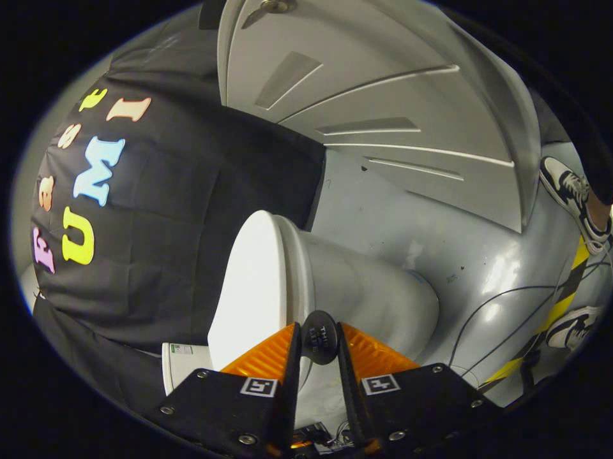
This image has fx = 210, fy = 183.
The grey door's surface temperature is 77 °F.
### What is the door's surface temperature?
The door's surface temperature is 77 °F.

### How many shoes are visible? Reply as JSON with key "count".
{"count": 2}

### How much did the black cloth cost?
I can't tell the cloth's price from a photo.

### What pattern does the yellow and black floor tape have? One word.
Striped

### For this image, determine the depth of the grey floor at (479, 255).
265 millimeters

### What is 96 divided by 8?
96 divided by 8 is 12.

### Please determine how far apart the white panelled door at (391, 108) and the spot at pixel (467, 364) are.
442 millimeters

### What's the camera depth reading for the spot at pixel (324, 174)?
1103 millimeters

